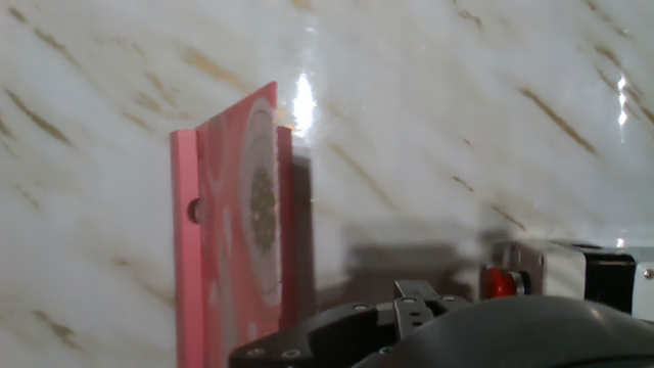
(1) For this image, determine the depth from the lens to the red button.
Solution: Measured from the camera, the red button is 0.373 m away.
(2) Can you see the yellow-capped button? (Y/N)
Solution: N
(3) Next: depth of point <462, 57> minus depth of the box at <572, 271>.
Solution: Behind the box at <572, 271>, at a greater camera distance, sits point <462, 57>, by 0.067 m.
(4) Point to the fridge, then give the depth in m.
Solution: I don't see the fridge anywhere in the frame.
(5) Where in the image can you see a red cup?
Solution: I can't tell, because I don't see any red cup.
